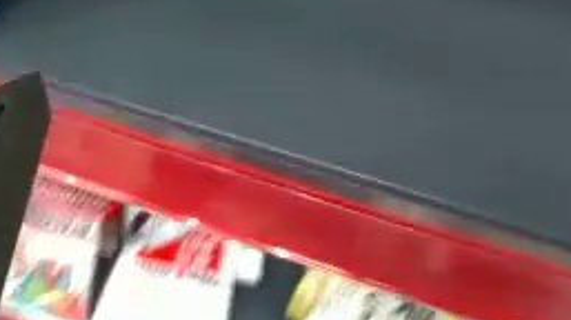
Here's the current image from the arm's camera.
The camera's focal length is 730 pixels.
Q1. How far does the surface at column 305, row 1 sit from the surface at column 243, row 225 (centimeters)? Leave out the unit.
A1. 12.9

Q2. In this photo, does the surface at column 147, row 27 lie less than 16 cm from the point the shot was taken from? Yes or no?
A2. No

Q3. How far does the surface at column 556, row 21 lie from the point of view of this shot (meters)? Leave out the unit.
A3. 0.365

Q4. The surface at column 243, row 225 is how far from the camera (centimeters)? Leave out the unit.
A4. 32.2

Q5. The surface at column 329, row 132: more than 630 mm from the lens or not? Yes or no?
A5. No

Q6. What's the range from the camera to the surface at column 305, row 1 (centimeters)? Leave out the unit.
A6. 38.0

